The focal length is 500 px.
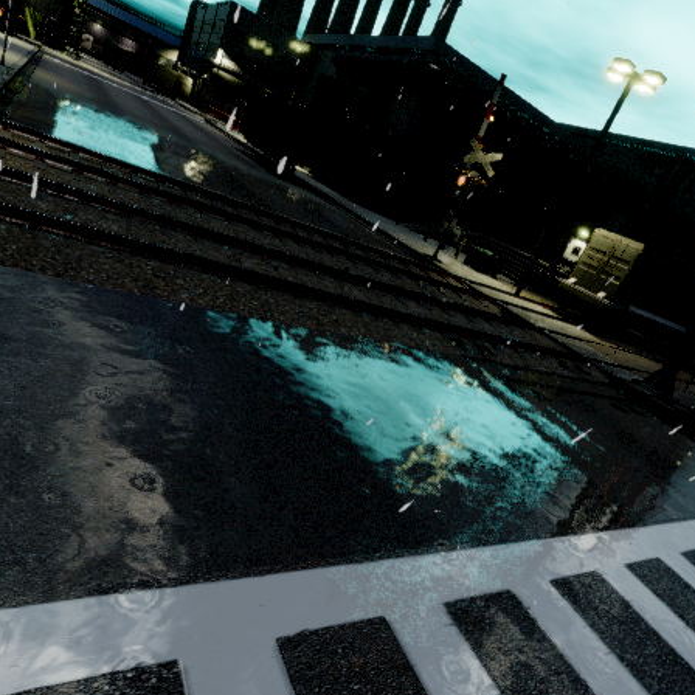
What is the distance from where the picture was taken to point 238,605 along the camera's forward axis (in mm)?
3077

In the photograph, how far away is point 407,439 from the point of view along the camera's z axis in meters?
5.97

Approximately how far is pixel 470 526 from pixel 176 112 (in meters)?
53.5

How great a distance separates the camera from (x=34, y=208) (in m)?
7.79

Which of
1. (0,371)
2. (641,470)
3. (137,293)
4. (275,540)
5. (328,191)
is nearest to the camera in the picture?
(275,540)

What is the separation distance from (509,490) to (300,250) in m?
9.09

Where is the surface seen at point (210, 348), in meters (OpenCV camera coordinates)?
(-1.66, 0.02, 6.15)

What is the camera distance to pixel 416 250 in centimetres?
2243

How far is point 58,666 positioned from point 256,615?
1.06 meters

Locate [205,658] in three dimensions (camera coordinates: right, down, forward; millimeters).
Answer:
(-767, 1700, 2712)

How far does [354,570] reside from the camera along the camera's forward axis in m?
3.71

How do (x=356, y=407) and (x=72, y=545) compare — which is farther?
(x=356, y=407)

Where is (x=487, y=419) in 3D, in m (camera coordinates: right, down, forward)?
(2.21, 1.13, 7.63)

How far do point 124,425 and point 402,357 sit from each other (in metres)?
5.36

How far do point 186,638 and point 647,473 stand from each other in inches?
323

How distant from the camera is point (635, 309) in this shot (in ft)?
72.0

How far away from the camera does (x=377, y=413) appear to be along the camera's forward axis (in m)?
6.31

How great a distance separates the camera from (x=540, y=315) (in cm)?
1953

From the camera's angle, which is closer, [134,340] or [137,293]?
[134,340]

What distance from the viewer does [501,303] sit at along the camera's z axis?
18.0 meters

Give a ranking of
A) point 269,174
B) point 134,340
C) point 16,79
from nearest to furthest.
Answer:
point 134,340 → point 16,79 → point 269,174

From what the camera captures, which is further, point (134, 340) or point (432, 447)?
point (432, 447)

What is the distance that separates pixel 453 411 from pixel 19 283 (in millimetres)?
5769
